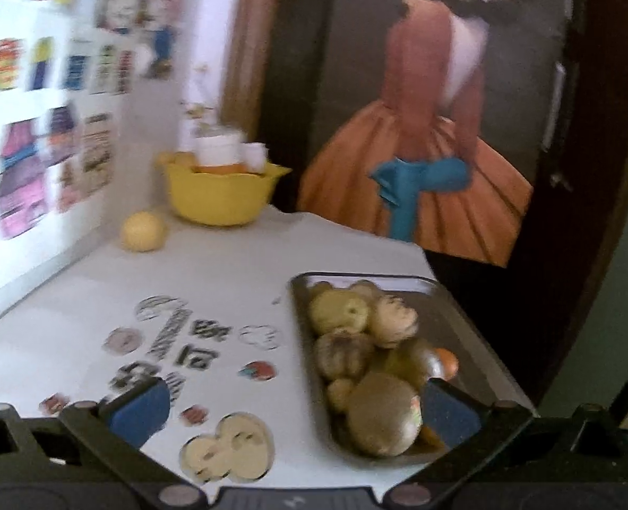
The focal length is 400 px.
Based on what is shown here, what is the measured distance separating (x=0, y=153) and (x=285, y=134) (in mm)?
731

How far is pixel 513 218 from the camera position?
0.969m

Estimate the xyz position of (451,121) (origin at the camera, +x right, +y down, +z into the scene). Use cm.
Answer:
(33.9, -33.2, 89.3)

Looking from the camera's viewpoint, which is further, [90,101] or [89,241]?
[89,241]

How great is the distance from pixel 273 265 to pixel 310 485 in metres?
0.345

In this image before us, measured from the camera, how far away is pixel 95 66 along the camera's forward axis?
0.374 metres

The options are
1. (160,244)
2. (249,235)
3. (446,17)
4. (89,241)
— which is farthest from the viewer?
(446,17)

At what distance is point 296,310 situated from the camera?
0.428 meters

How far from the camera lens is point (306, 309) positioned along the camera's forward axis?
0.426 m

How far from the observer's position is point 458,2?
2.557 feet

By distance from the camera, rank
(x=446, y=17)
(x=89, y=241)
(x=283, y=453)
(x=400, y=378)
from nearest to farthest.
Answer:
(x=283, y=453)
(x=400, y=378)
(x=89, y=241)
(x=446, y=17)

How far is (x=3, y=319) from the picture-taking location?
0.956ft

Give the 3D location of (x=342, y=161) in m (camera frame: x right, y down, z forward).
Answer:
(0.070, -0.231, 0.950)

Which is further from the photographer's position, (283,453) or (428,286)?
(428,286)

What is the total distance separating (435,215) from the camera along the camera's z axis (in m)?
0.980

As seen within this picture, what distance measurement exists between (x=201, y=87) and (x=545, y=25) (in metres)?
0.875

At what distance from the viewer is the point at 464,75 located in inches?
33.33

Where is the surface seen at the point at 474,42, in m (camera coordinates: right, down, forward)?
(0.397, -0.530, 0.813)

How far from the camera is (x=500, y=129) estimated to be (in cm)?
88.7

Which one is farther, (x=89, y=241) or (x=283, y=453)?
(x=89, y=241)

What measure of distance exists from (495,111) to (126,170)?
843mm

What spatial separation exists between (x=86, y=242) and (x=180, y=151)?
12.28 inches

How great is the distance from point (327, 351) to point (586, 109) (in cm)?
99.7
